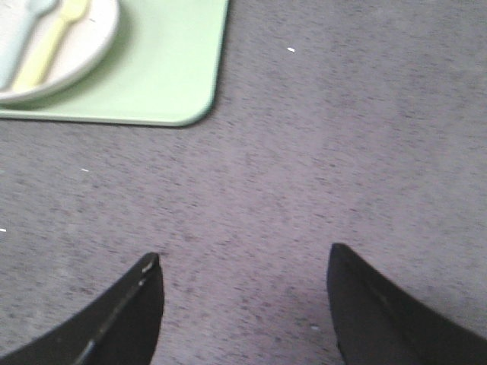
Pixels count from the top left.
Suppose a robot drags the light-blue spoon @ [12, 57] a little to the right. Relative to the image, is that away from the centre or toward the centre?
toward the centre
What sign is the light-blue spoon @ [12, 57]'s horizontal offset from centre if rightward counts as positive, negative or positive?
negative
